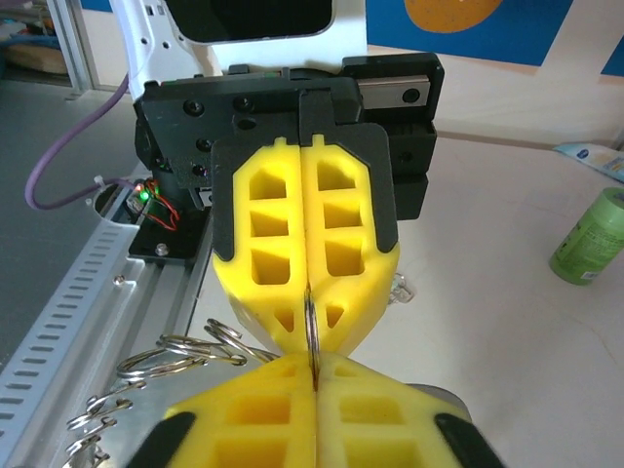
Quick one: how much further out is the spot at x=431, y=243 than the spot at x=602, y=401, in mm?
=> 133 millimetres.
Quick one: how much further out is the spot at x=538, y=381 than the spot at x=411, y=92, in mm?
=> 210 millimetres.
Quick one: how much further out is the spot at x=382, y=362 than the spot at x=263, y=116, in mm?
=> 220 millimetres.
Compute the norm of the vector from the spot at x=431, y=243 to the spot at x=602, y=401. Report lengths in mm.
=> 220 millimetres.
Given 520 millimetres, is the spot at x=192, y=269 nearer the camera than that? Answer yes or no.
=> Yes.
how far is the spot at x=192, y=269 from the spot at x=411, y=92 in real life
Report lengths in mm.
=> 319 millimetres.
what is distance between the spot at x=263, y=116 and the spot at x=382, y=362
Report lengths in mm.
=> 279 millimetres.
